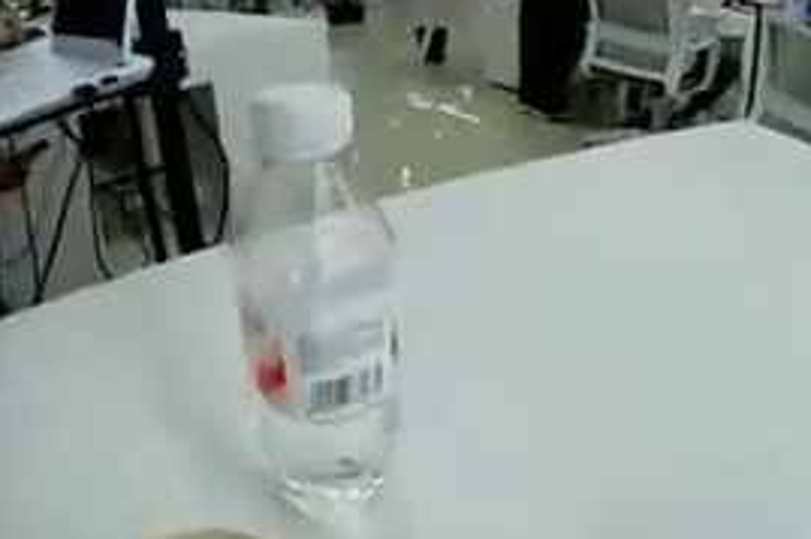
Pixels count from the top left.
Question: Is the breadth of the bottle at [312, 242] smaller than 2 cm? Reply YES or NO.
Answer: NO

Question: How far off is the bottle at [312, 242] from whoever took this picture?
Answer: From where the picture was taken, the bottle at [312, 242] is about 8.3 in away.

